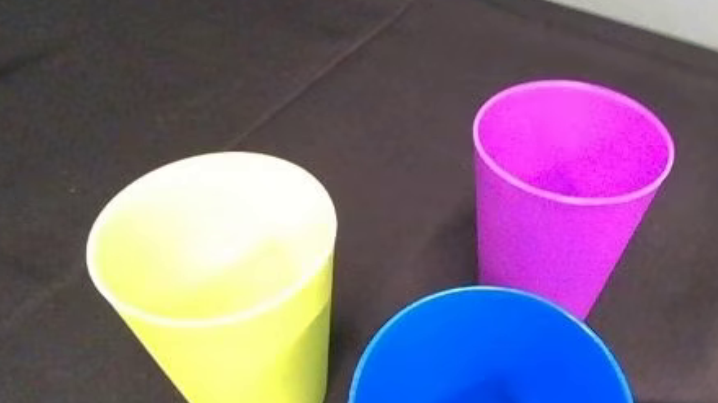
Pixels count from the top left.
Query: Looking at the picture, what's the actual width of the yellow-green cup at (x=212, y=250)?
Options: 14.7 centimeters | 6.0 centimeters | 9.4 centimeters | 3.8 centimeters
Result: 6.0 centimeters
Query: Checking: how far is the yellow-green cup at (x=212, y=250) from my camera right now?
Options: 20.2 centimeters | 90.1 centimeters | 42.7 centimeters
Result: 20.2 centimeters
